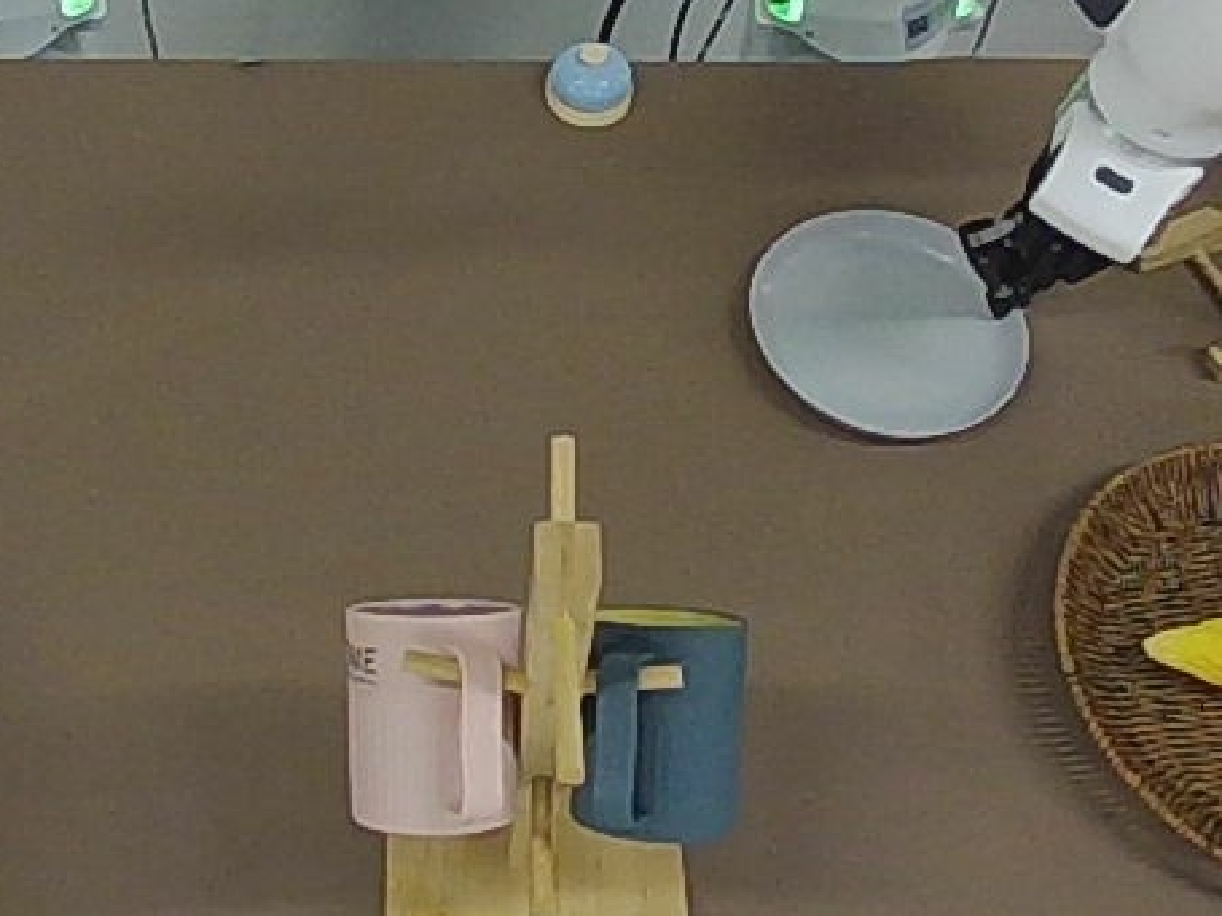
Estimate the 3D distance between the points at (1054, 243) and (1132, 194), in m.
0.11
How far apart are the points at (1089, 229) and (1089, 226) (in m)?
0.001
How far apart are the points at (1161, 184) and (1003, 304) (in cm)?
20.1
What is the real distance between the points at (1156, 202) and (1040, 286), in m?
0.17
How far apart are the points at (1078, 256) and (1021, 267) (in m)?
0.04
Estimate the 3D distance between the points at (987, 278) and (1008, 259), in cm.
3.9
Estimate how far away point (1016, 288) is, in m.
1.08
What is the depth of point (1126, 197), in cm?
91.1
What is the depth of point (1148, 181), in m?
0.91
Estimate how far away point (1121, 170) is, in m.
0.91
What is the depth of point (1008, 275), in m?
1.07
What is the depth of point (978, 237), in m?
1.03
